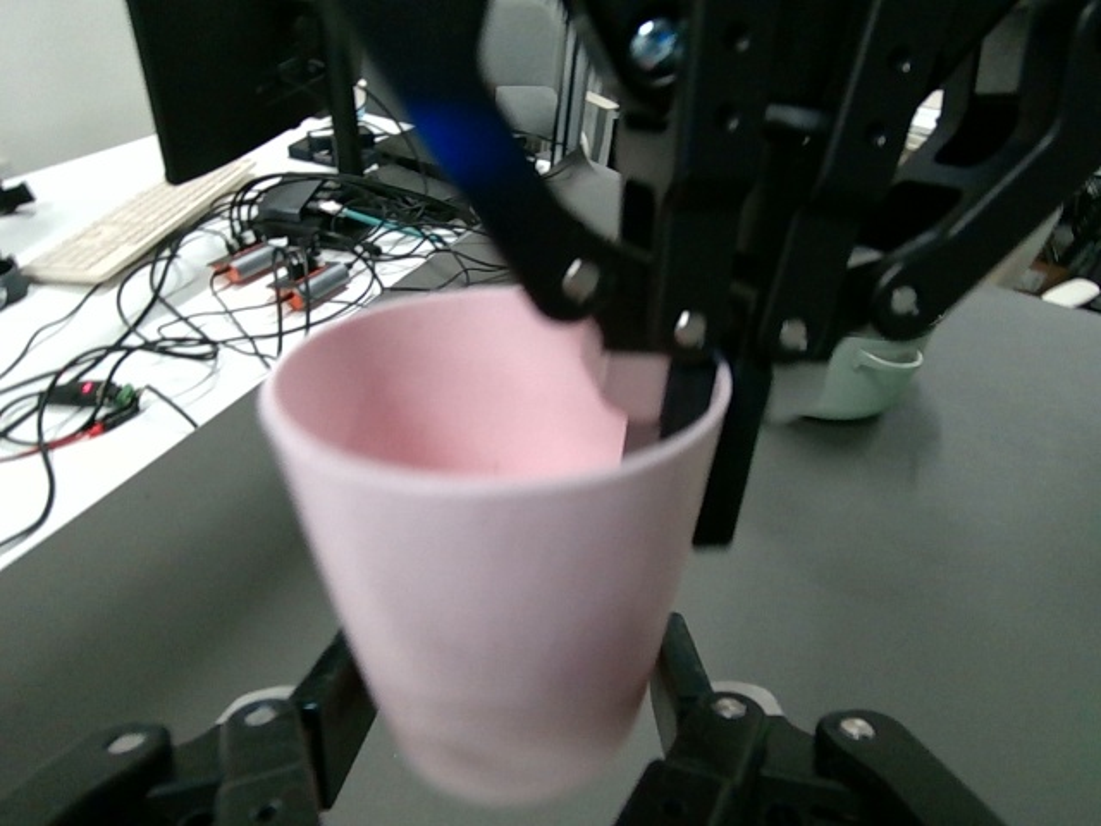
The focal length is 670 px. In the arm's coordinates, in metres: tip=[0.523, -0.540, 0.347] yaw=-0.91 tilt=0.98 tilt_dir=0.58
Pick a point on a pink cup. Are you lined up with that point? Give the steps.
Pink cup: at (503, 554)
Spot straight below the gripper: below the image
Error right in the image ≈ -0.005 m
Error up in the image ≈ -0.033 m, ignoring height (the point only appears above the landing spot because of the viewpoint)
Image right, in the arm's axes = (cos(yaw), sin(yaw)) = (cos(-0.91), sin(-0.91)) = (0.614, -0.790)
Image up, in the arm's axes = (-sin(yaw), cos(yaw)) = (0.790, 0.614)
Move = error right * image right + error up * image up = -0.005 * (0.614, -0.790) + (-0.033) * (0.790, 0.614) = (-0.029, -0.016) m
Goal = tip + move = (0.523, -0.540) + (-0.029, -0.016) = (0.494, -0.556) m
Length of the move = sqrt((-0.029)^2 + (-0.016)^2) = 0.033 m
Lined up (within 0.02 m)? 0.033 >= 0.02, so no
